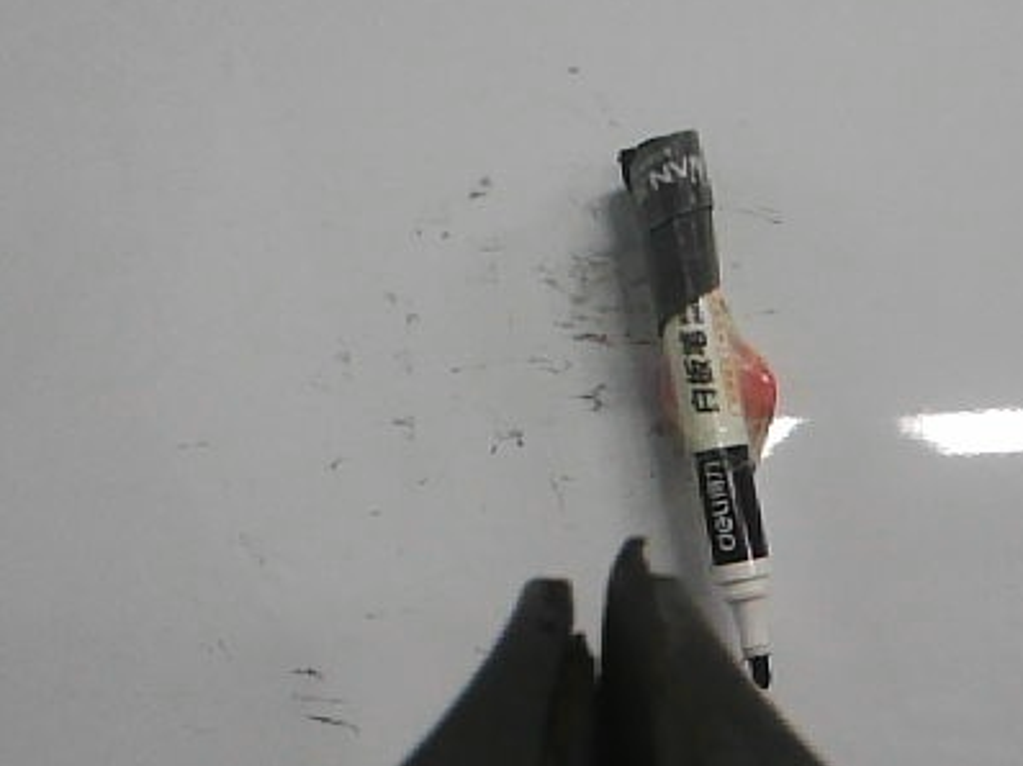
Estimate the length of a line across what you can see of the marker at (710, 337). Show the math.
Actual size ≈ 11.9 cm
Edges: (666, 137), (768, 594)
Size in pixels = sqrt((768 - 666)^2 + (594 - 137)^2) = 468 px
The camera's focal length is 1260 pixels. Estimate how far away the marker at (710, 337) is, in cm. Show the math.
Distance from the camera = focal length * actual size / size in pixels = 1260 * 11.9 / 468 = 32.0 cm
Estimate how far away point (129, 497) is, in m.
0.338
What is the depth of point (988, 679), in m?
0.332
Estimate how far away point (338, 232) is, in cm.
34.1
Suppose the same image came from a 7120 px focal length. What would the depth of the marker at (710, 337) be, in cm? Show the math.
Distance from the camera = focal length * actual size / size in pixels = 7120 * 11.9 / 468 = 181.0 cm
